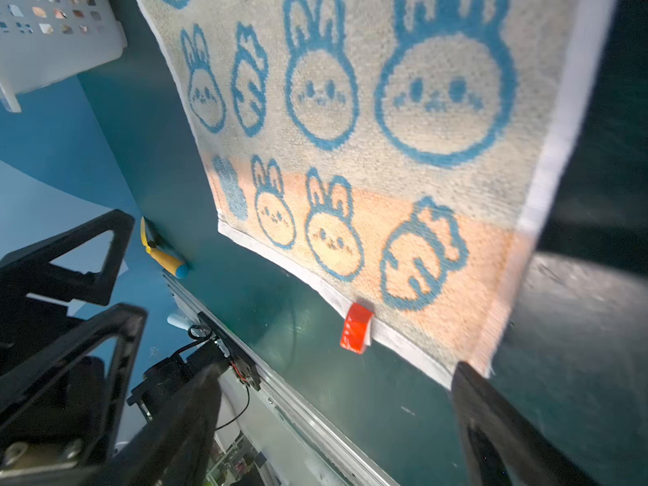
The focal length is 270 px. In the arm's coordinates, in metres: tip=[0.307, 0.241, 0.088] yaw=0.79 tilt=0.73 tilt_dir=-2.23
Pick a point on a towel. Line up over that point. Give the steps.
Towel: pixel (385, 122)
Spot straight below the gripper: (420, 273)
Error right in the picture ≈ -0.028 m
Error up in the picture ≈ 0.067 m
Picture right, in the arm's axes = (cos(yaw), sin(yaw)) = (cos(0.79), sin(0.79)) = (0.704, 0.710)
Picture up, in the arm's axes = (-sin(yaw), cos(yaw)) = (-0.710, 0.704)
Move = error right × picture right + error up × picture up = -0.028 × (0.704, 0.710) + 0.067 × (-0.710, 0.704) = (-0.067, 0.027) m
Goal = tip + move = (0.307, 0.241) + (-0.067, 0.027) = (0.240, 0.268) m
Length of the move = √((-0.067)² + 0.027²) = 0.072 m
Lined up before the move (within 0.02 m)? 0.072 ≥ 0.02, so no
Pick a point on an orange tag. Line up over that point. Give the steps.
Orange tag: pixel (356, 338)
Spot straight below the gripper: (420, 273)
Error right in the picture ≈ -0.024 m
Error up in the picture ≈ -0.049 m
Picture right, in the arm's axes = (cos(yaw), sin(yaw)) = (cos(0.79), sin(0.79)) = (0.704, 0.710)
Picture up, in the arm's axes = (-sin(yaw), cos(yaw)) = (-0.710, 0.704)
Move = error right × picture right + error up × picture up = -0.024 × (0.704, 0.710) + (-0.049) × (-0.710, 0.704) = (0.018, -0.052) m
Goal = tip + move = (0.307, 0.241) + (0.018, -0.052) = (0.325, 0.189) m
Length of the move = √(0.018² + (-0.052)²) = 0.055 m
Lined up before the move (within 0.02 m)? 0.055 ≥ 0.02, so no
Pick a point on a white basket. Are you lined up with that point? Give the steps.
White basket: pixel (34, 41)
Spot straight below the gripper: (420, 273)
Error right in the picture ≈ -0.311 m
Error up in the picture ≈ 0.098 m
Picture right, in the arm's axes = (cos(yaw), sin(yaw)) = (cos(0.79), sin(0.79)) = (0.704, 0.710)
Picture up, in the arm's axes = (-sin(yaw), cos(yaw)) = (-0.710, 0.704)
Move = error right × picture right + error up × picture up = -0.311 × (0.704, 0.710) + 0.098 × (-0.710, 0.704) = (-0.289, -0.152) m
Goal = tip + move = (0.307, 0.241) + (-0.289, -0.152) = (0.018, 0.089) m
Length of the move = √((-0.289)² + (-0.152)²) = 0.327 m
Lined up (within 0.02 m)? 0.327 ≥ 0.02, so no
